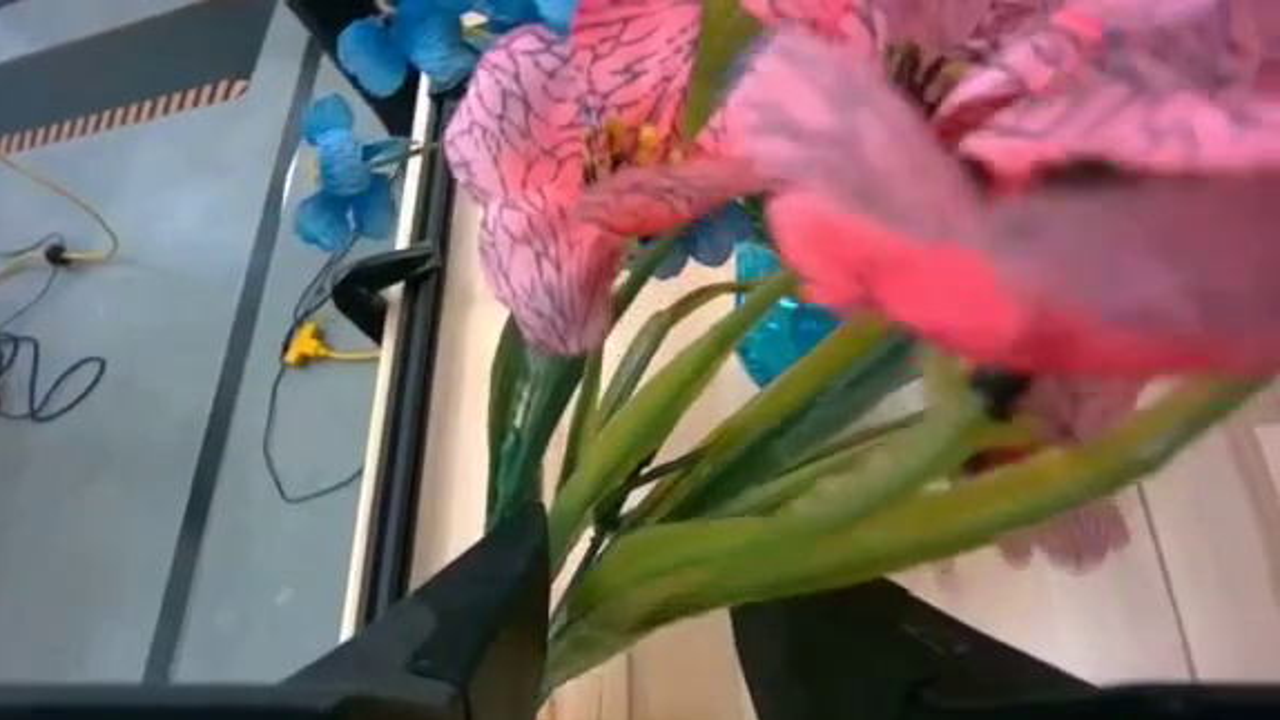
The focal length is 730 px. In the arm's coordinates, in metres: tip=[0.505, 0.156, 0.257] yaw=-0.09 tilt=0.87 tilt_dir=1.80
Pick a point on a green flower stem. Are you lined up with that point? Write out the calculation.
Green flower stem: at (687, 569)
Where the gripper would land, going straight down: (639, 533)
Error right in the image: about 0.010 m
Error up in the image: about -0.009 m
Image right, in the arm's axes = (cos(yaw), sin(yaw)) = (cos(-0.09), sin(-0.09)) = (0.996, -0.090)
Image up, in the arm's axes = (-sin(yaw), cos(yaw)) = (0.090, 0.996)
Move = error right * image right + error up * image up = 0.010 * (0.996, -0.090) + (-0.009) * (0.090, 0.996) = (0.009, -0.010) m
New position = tip + move = (0.505, 0.156) + (0.009, -0.010) = (0.514, 0.146) m
Distance to move = sqrt(0.009^2 + (-0.010)^2) = 0.013 m
Lined up (within 0.02 m)? 0.013 < 0.02, so yes
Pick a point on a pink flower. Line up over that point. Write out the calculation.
Pink flower: at (558, 88)
Where the gripper would land, going straight down: (639, 533)
Error right in the image: about 0.005 m (measured in the arm's xy plane; from this camera angle, the point appears left of the landing spot)
Error up in the image: about 0.047 m
Image right, in the arm's axes = (cos(yaw), sin(yaw)) = (cos(-0.09), sin(-0.09)) = (0.996, -0.090)
Image up, in the arm's axes = (-sin(yaw), cos(yaw)) = (0.090, 0.996)
Move = error right * image right + error up * image up = 0.005 * (0.996, -0.090) + 0.047 * (0.090, 0.996) = (0.009, 0.046) m
New position = tip + move = (0.505, 0.156) + (0.009, 0.046) = (0.514, 0.202) m
Distance to move = sqrt(0.009^2 + 0.046^2) = 0.047 m
Lined up to begin with (within 0.02 m)? 0.047 >= 0.02, so no
